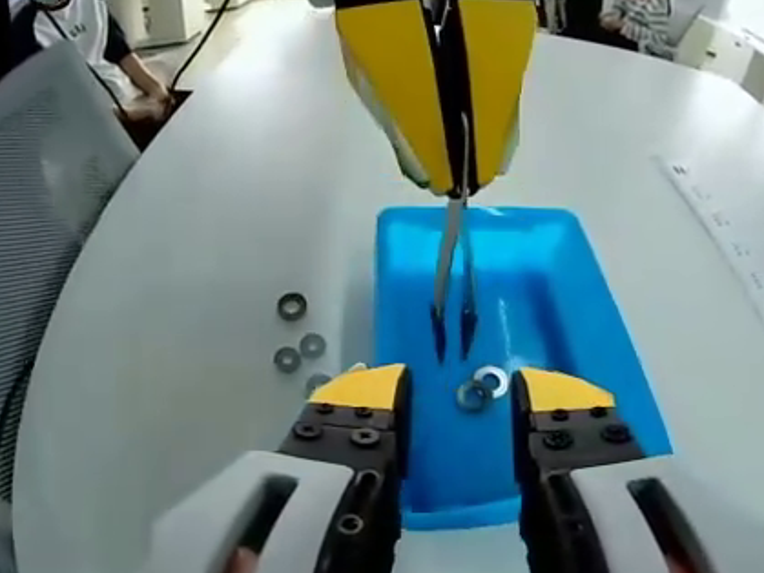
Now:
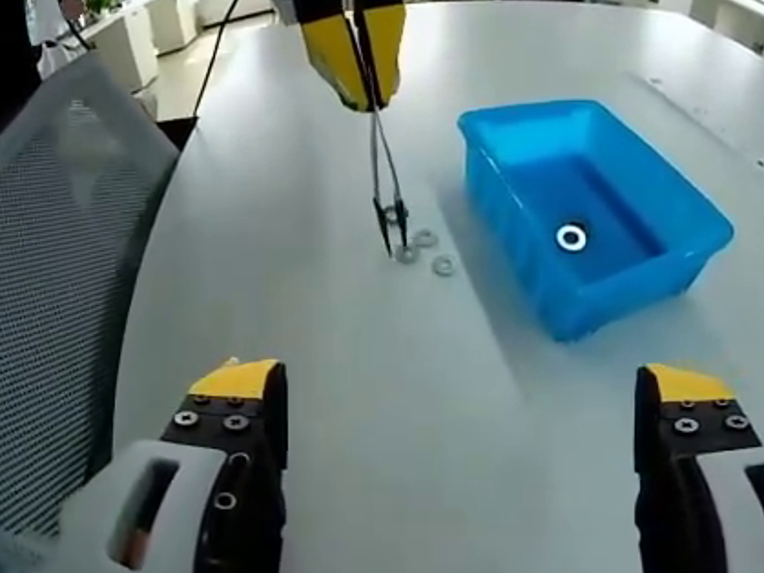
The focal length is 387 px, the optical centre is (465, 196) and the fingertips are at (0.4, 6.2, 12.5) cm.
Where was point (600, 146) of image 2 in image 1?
[563, 272]
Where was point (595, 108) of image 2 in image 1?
[568, 222]
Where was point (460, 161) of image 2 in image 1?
[370, 263]
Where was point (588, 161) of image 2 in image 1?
[547, 285]
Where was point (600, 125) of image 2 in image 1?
[569, 244]
